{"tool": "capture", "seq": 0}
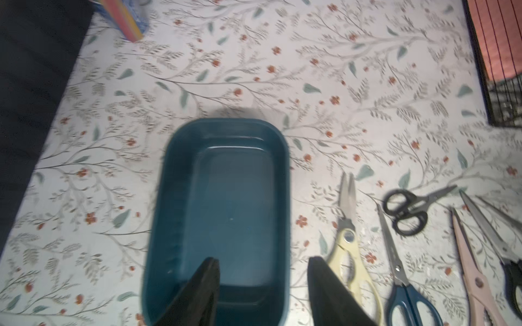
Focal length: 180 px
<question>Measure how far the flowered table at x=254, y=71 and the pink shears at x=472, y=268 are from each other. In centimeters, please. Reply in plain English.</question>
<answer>The flowered table at x=254, y=71 and the pink shears at x=472, y=268 are 42.5 cm apart.</answer>
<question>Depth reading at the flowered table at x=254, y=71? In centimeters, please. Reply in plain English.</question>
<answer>Along the camera's viewing axis, the flowered table at x=254, y=71 is 34.0 cm out.</answer>
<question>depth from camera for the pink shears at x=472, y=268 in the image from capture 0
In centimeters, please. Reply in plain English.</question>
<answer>From where the picture was taken, the pink shears at x=472, y=268 in the image from capture 0 is about 24.3 cm away.</answer>
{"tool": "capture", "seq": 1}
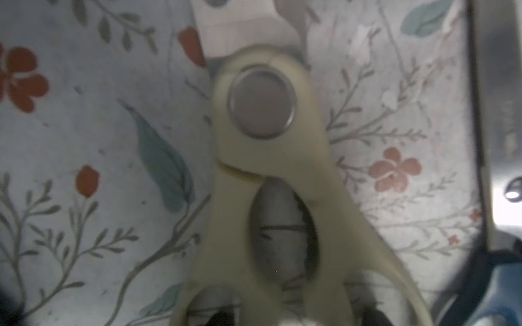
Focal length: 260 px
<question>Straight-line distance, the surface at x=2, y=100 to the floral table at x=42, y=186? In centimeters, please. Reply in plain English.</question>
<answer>The distance separating the surface at x=2, y=100 and the floral table at x=42, y=186 is roughly 2.3 cm.</answer>
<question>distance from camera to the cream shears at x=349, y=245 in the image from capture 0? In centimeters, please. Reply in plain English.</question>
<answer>Along the camera's viewing axis, the cream shears at x=349, y=245 in the image from capture 0 is 25.5 cm out.</answer>
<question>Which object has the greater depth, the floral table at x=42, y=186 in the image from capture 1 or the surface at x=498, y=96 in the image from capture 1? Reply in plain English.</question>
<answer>When the floral table at x=42, y=186 in the image from capture 1 and the surface at x=498, y=96 in the image from capture 1 are compared by camera distance, the farther is the floral table at x=42, y=186 in the image from capture 1.</answer>
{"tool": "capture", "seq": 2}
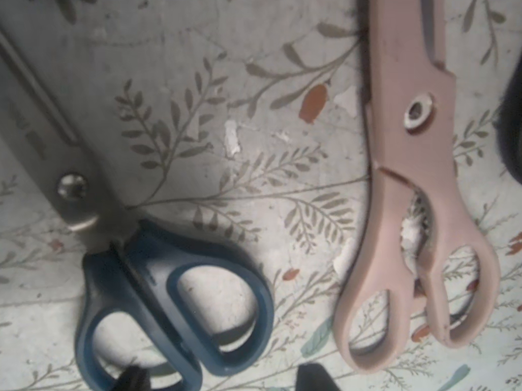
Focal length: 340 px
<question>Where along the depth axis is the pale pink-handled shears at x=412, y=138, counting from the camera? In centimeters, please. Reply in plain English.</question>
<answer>From where the picture was taken, the pale pink-handled shears at x=412, y=138 are about 10.9 cm away.</answer>
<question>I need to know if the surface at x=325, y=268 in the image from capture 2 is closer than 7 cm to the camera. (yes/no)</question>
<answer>no</answer>
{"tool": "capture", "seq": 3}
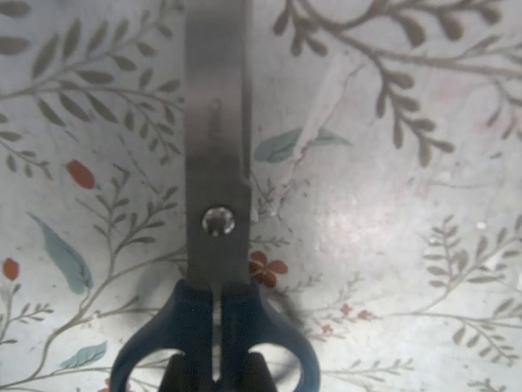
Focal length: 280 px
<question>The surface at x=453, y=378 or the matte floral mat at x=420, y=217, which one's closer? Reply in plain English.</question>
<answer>In the depth comparison of the matte floral mat at x=420, y=217 and the surface at x=453, y=378, the closer one is the matte floral mat at x=420, y=217.</answer>
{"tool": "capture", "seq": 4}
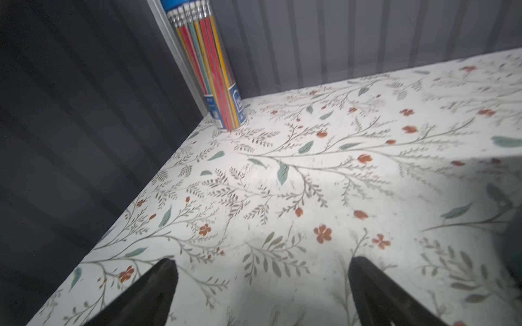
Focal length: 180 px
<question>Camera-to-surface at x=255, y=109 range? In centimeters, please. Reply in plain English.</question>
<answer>Measured from the camera, the surface at x=255, y=109 is 40.9 cm away.</answer>
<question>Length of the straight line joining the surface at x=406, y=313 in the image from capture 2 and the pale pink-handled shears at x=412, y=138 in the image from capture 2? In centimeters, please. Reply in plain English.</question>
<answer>Measured point to point, the surface at x=406, y=313 in the image from capture 2 and the pale pink-handled shears at x=412, y=138 in the image from capture 2 are 7.7 cm apart.</answer>
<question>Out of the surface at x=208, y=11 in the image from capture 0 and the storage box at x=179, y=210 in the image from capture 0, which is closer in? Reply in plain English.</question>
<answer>The nearer to the camera, of the surface at x=208, y=11 in the image from capture 0 and the storage box at x=179, y=210 in the image from capture 0, is the storage box at x=179, y=210 in the image from capture 0.</answer>
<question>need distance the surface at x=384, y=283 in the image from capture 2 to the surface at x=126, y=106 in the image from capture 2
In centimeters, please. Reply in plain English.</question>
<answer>The actual distance between the surface at x=384, y=283 in the image from capture 2 and the surface at x=126, y=106 in the image from capture 2 is close to 11.0 cm.</answer>
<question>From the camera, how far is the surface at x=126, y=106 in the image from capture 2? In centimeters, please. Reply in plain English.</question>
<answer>The photo places the surface at x=126, y=106 in the image from capture 2 at a depth of 8.3 cm.</answer>
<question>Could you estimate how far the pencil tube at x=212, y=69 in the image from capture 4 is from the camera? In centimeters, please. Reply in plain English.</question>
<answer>The distance from the camera to the pencil tube at x=212, y=69 in the image from capture 4 is 30.2 cm.</answer>
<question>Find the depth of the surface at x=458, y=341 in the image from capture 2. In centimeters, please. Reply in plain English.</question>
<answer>The surface at x=458, y=341 in the image from capture 2 has a depth from the camera of 17.5 cm.</answer>
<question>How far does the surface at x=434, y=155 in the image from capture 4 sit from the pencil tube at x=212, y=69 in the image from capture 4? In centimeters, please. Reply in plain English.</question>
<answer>The distance of the pencil tube at x=212, y=69 in the image from capture 4 from the surface at x=434, y=155 in the image from capture 4 is about 31.7 cm.</answer>
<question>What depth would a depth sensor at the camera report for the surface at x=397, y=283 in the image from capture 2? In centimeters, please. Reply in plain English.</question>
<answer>The surface at x=397, y=283 in the image from capture 2 is at a depth of 14.0 cm.</answer>
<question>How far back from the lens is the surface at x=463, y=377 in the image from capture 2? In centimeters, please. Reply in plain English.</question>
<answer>The range from the camera to the surface at x=463, y=377 in the image from capture 2 is 21.5 cm.</answer>
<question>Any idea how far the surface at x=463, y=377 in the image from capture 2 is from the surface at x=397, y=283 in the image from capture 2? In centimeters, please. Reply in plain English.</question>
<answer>In the real scene, the surface at x=463, y=377 in the image from capture 2 and the surface at x=397, y=283 in the image from capture 2 are separated by 11.8 cm, point to point.</answer>
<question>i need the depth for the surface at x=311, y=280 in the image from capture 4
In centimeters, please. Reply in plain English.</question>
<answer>The surface at x=311, y=280 in the image from capture 4 has a depth from the camera of 14.5 cm.</answer>
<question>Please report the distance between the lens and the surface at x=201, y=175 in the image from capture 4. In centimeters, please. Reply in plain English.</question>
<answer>In camera coordinates, the surface at x=201, y=175 in the image from capture 4 has a depth of 28.8 cm.</answer>
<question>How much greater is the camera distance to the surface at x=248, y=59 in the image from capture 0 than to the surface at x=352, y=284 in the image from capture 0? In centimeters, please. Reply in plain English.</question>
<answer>Along the optical axis, the surface at x=248, y=59 in the image from capture 0 is offset behind the surface at x=352, y=284 in the image from capture 0 by 9.8 cm.</answer>
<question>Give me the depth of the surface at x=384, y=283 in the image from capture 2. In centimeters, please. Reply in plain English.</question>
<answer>The surface at x=384, y=283 in the image from capture 2 lies at roughly 13.7 cm from the camera.</answer>
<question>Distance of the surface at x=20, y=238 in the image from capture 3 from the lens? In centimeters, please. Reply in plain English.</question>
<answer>The distance from the camera to the surface at x=20, y=238 in the image from capture 3 is 8.2 cm.</answer>
